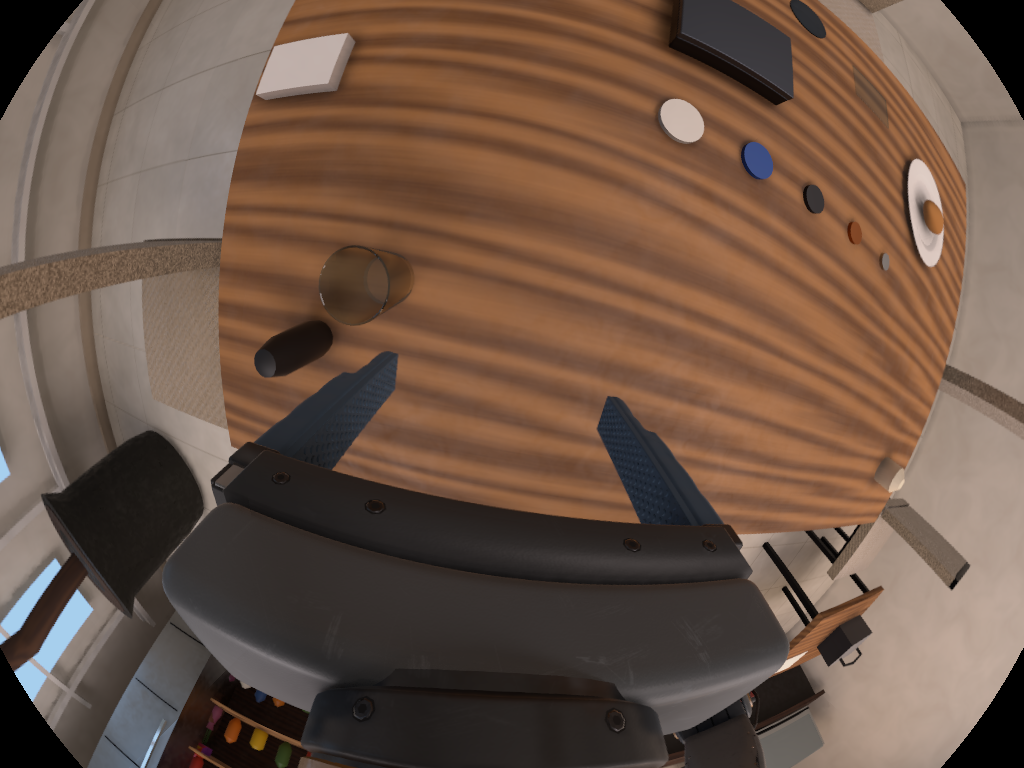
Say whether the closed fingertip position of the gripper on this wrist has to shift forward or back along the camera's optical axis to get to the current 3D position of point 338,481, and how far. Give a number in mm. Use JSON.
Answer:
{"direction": "back", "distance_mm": 137}

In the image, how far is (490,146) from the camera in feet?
1.044

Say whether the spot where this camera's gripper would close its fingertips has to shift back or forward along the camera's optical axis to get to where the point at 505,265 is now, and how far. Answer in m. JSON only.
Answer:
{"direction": "forward", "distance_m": 0.158}

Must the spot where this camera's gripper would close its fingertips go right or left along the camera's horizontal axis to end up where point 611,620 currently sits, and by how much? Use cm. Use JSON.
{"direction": "right", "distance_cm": 2.4}

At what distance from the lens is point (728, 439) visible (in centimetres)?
44.6

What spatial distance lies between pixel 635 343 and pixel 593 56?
36.5cm

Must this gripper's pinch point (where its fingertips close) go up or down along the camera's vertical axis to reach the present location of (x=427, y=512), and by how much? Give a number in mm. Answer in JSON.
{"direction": "down", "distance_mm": 22}

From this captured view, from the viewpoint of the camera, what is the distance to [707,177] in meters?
0.324

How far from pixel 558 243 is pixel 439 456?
30.4 cm

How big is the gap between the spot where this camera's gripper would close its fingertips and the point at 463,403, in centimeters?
22.0

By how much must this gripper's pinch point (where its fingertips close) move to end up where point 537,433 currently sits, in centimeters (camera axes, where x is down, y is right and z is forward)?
(5.7, 3.9, 22.8)

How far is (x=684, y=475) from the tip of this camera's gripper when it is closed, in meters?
0.116

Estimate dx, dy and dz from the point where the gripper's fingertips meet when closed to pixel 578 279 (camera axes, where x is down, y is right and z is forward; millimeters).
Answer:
(-122, 81, 163)

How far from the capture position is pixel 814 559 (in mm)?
1763

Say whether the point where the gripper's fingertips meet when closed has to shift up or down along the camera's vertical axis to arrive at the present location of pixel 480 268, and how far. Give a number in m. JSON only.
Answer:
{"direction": "up", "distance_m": 0.132}

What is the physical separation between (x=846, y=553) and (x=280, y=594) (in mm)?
2260

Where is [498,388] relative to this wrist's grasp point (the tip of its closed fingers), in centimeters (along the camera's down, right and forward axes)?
(0.0, -0.9, 20.7)

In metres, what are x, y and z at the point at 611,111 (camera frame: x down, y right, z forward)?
(-0.312, 0.114, 0.300)

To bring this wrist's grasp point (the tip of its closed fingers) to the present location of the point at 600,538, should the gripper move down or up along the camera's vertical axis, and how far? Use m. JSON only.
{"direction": "down", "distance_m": 0.030}

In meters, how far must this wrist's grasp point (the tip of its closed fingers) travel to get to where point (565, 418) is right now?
0.236
